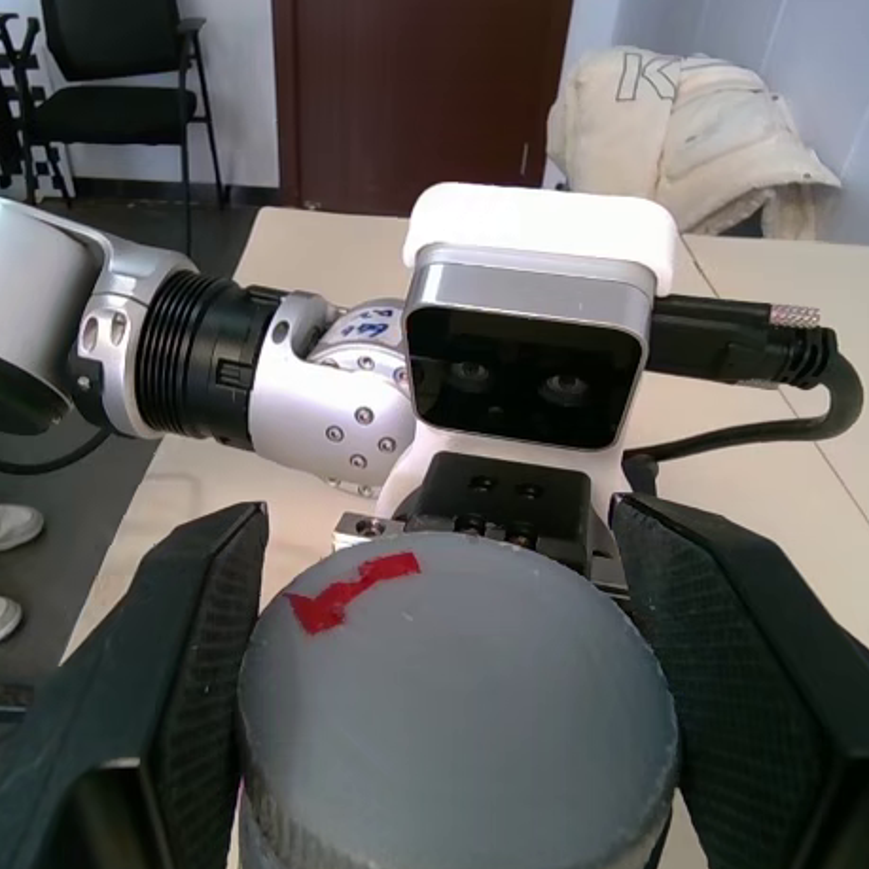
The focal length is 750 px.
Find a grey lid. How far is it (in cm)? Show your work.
Pixel: (462, 746)
Edges: (243, 722), (673, 718)
Apparent size = √((673 - 243)² + (722 - 718)²) = 430 px
Actual size ≈ 4.4 cm
Depth = focal length · actual size / apparent size = 750 · 4.4 / 430 = 7.7 cm
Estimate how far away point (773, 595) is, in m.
0.070
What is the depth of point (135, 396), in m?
0.236
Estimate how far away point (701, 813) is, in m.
0.077
